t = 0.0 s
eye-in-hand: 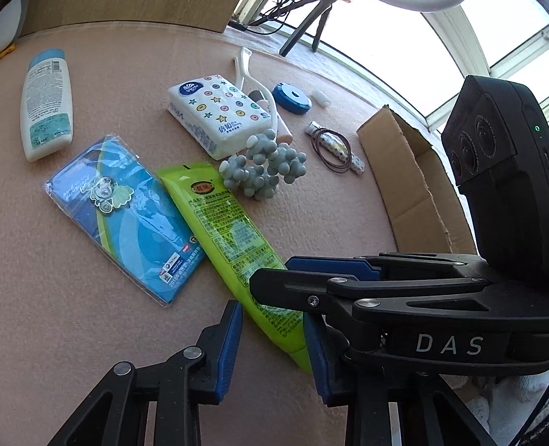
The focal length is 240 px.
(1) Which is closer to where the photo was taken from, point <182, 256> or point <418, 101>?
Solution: point <182, 256>
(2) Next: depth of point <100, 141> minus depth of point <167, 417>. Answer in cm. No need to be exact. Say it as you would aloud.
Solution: eight centimetres
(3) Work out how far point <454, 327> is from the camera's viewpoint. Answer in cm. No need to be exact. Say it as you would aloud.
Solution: four centimetres
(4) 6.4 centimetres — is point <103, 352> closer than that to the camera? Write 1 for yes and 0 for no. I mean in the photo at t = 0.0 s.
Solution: 0
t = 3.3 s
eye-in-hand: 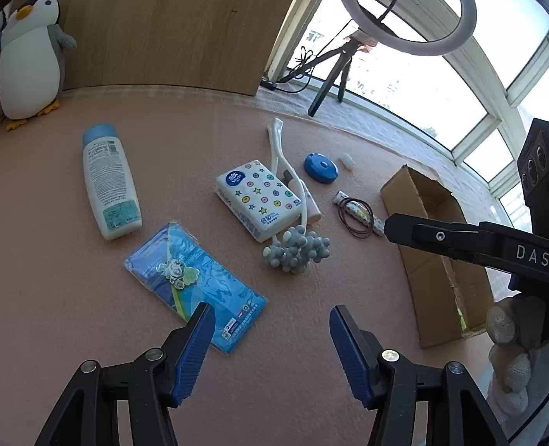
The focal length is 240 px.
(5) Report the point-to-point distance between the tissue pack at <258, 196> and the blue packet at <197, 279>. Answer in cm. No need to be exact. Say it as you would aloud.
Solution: nine centimetres
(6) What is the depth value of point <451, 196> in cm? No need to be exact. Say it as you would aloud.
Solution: thirty-seven centimetres
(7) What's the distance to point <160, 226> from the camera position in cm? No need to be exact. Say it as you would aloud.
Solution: twenty centimetres
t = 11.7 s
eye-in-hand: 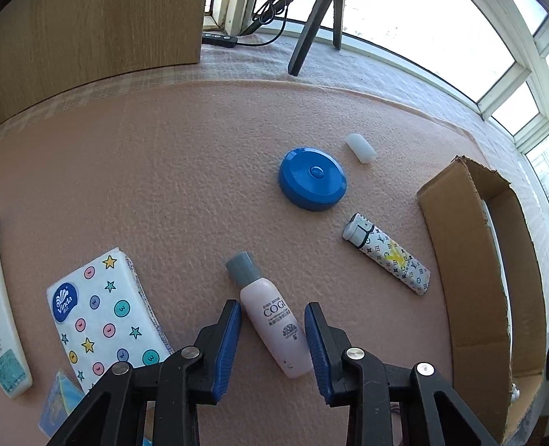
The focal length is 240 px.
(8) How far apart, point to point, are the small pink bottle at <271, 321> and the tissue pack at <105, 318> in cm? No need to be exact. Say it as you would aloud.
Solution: eight centimetres
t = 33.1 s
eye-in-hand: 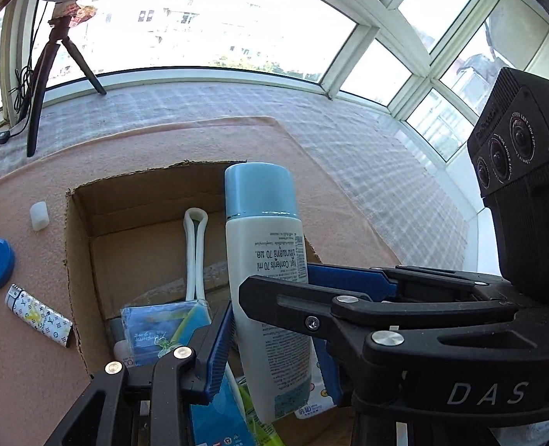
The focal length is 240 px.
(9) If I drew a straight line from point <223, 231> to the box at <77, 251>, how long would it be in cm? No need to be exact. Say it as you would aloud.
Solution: fourteen centimetres
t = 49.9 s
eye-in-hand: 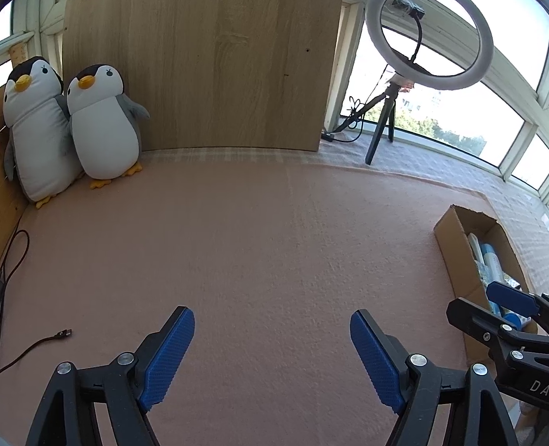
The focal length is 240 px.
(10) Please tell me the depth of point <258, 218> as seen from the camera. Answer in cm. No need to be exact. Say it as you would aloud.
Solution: thirty-four centimetres
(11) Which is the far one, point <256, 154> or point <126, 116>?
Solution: point <256, 154>
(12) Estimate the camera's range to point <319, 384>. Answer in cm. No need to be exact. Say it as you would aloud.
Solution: twenty centimetres
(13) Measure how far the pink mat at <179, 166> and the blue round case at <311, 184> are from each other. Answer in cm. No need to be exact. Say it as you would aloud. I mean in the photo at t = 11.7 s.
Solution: nine centimetres
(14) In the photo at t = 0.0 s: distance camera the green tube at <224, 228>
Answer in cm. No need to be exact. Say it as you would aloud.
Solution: fourteen centimetres
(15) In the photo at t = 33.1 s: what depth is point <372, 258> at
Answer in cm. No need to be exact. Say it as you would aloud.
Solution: thirty-two centimetres
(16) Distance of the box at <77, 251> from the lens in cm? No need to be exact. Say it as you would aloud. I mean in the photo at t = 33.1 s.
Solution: thirteen centimetres
